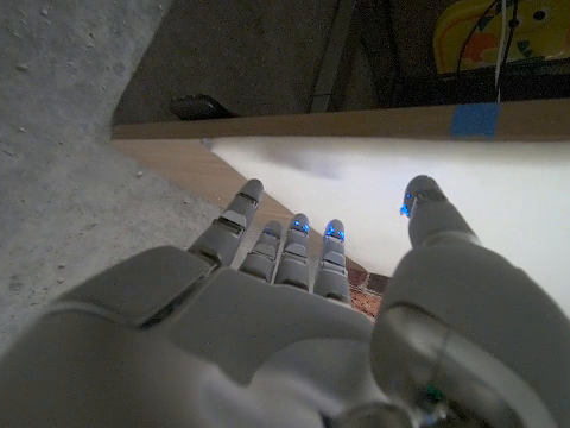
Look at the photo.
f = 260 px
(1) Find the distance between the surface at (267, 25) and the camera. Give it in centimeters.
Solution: Maybe 62.7 cm.
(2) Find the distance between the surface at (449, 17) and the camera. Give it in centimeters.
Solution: Maybe 82.0 cm.
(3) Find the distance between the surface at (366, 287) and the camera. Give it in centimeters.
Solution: Maybe 84.6 cm.
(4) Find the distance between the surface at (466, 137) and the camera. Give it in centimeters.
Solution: Maybe 14.8 cm.
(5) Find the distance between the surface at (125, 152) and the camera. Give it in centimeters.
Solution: Maybe 42.7 cm.
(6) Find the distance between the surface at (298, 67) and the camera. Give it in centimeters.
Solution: Maybe 73.1 cm.
